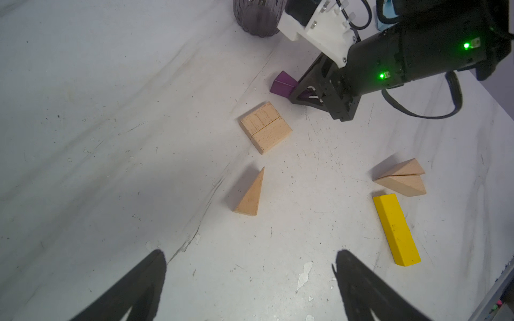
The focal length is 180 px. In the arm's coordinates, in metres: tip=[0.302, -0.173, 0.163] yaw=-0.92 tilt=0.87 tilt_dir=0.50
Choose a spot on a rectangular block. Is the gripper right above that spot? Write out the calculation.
Rectangular block: at (405, 255)
Where the gripper would land: (233, 246)
Error right in the image ≈ 0.234 m
Error up in the image ≈ -0.012 m
Image right, in the arm's axes = (cos(yaw), sin(yaw)) = (cos(-0.92), sin(-0.92)) = (0.606, -0.796)
Image up, in the arm's axes = (-sin(yaw), cos(yaw)) = (0.796, 0.606)
Move = error right * image right + error up * image up = 0.234 * (0.606, -0.796) + (-0.012) * (0.796, 0.606) = (0.132, -0.194) m
Target = tip + move = (0.302, -0.173) + (0.132, -0.194) = (0.434, -0.367) m
Length of the move = sqrt(0.132^2 + (-0.194)^2) = 0.235 m
Lined up (within 0.02 m)? 0.235 >= 0.02, so no
